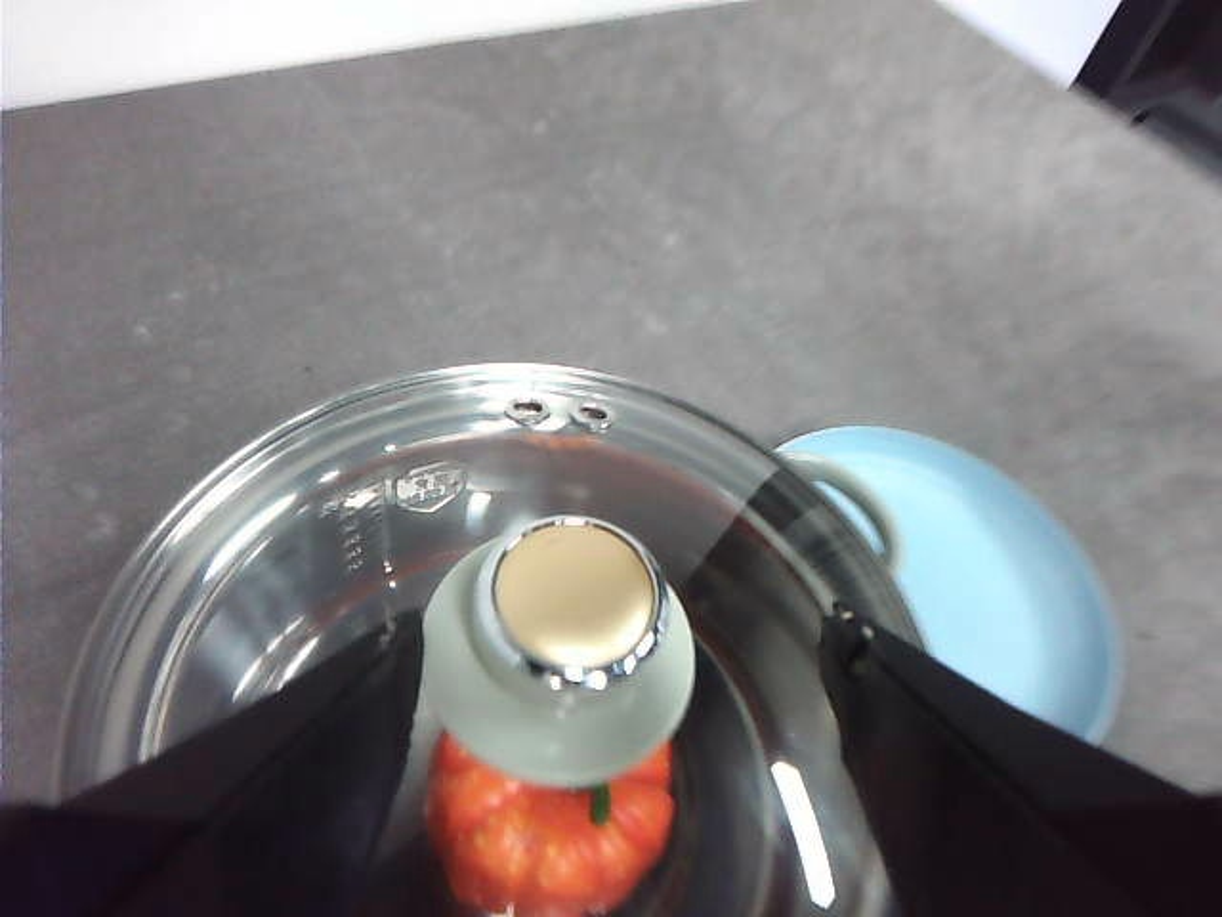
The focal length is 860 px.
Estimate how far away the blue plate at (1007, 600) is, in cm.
43.3
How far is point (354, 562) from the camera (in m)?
0.304
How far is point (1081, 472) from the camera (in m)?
0.542
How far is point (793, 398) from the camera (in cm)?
53.6
